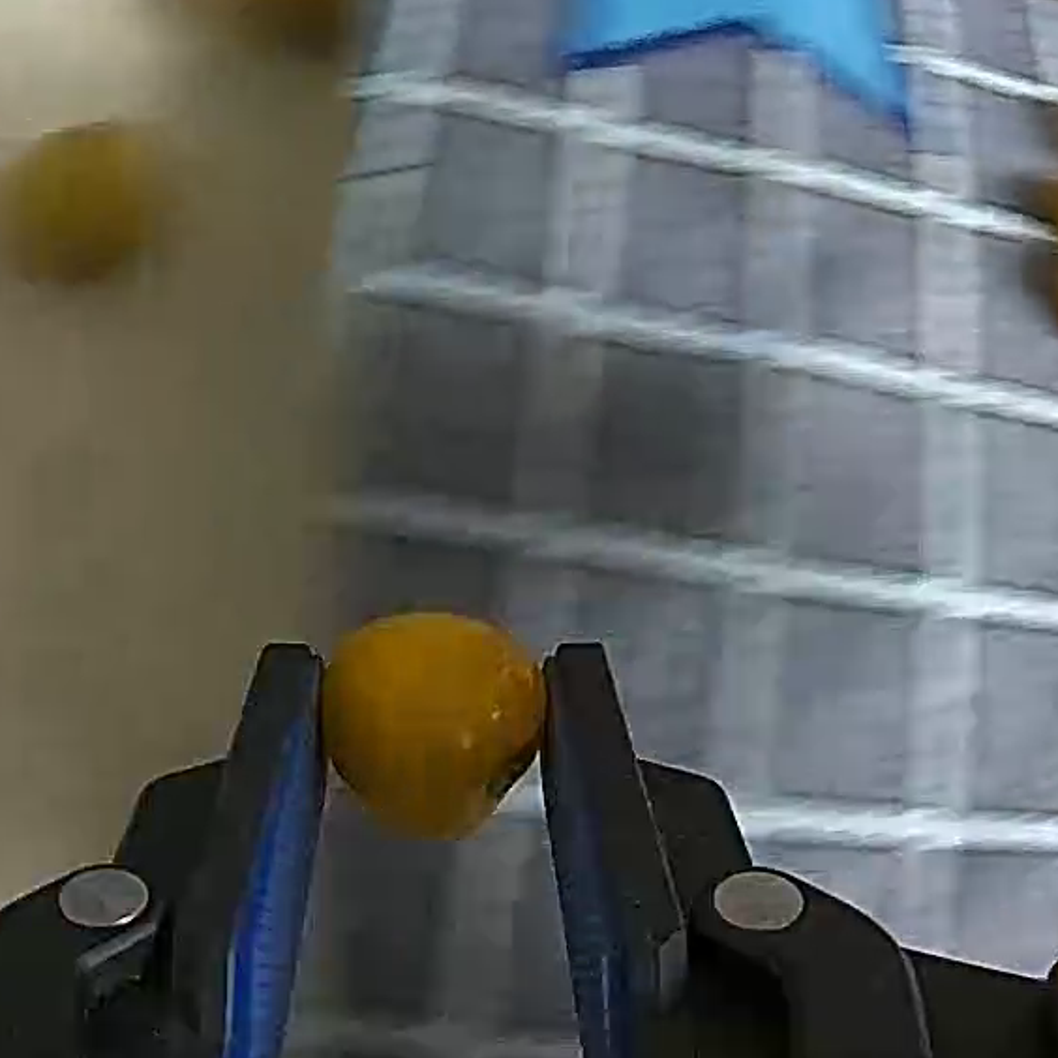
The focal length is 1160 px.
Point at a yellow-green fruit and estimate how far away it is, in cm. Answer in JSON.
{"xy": [83, 196], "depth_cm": 18.5}
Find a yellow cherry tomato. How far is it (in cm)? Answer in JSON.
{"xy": [426, 704], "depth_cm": 11.2}
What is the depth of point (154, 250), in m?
0.20
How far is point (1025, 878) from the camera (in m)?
0.18
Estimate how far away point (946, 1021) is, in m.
0.07
